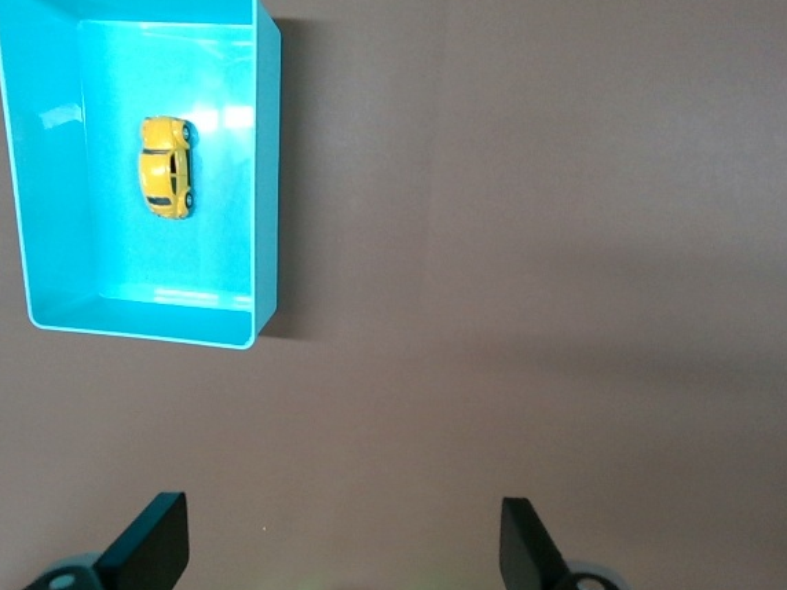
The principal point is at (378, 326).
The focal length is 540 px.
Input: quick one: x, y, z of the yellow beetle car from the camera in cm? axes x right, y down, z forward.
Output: -22.0, -16.9, 54.5
